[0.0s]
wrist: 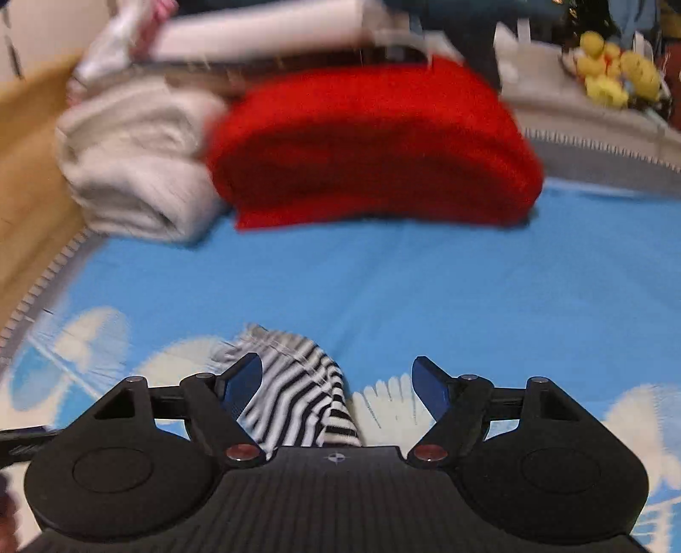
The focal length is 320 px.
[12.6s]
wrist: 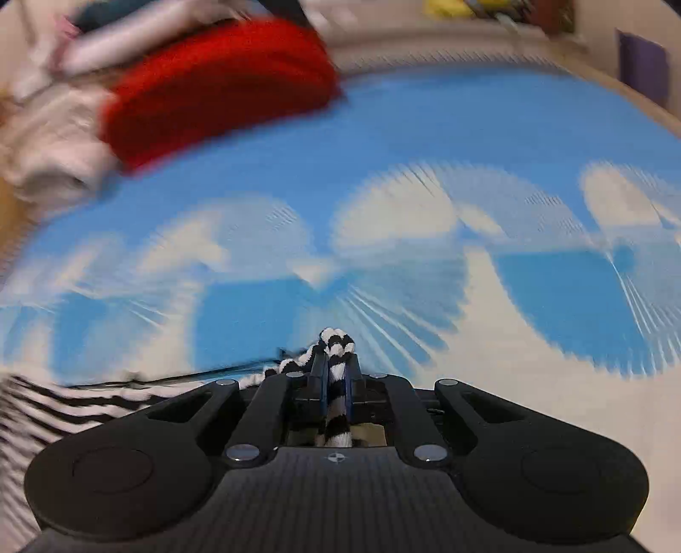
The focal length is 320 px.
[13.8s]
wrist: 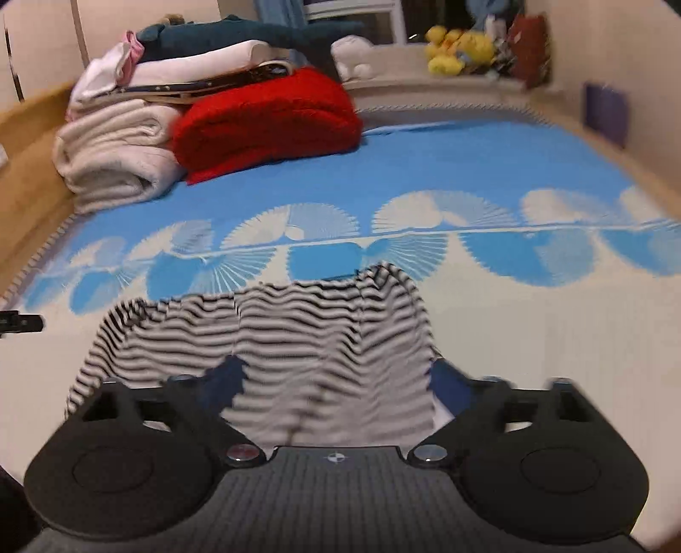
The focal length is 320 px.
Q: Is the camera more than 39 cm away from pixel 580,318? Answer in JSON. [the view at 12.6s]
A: {"answer": false}
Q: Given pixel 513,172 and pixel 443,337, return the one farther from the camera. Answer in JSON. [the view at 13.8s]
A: {"answer": "pixel 513,172"}
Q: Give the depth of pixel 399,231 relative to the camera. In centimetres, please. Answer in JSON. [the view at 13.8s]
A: {"answer_cm": 57.6}
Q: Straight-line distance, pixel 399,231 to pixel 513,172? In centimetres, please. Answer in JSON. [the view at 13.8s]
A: {"answer_cm": 41.7}
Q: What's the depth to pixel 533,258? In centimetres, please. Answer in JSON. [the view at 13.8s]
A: {"answer_cm": 46.5}
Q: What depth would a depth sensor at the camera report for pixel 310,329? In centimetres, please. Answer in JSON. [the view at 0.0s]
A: {"answer_cm": 43.1}
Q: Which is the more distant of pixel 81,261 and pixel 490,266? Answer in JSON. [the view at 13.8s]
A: {"answer": "pixel 81,261"}
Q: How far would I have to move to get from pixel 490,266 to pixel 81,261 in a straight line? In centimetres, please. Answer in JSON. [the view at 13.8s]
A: {"answer_cm": 106.5}
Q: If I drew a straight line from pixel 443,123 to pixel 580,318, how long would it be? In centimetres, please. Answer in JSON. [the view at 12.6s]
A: {"answer_cm": 45.9}
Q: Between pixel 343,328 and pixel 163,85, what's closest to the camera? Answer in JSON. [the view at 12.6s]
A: {"answer": "pixel 343,328"}
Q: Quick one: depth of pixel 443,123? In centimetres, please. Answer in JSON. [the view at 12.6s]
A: {"answer_cm": 52.9}
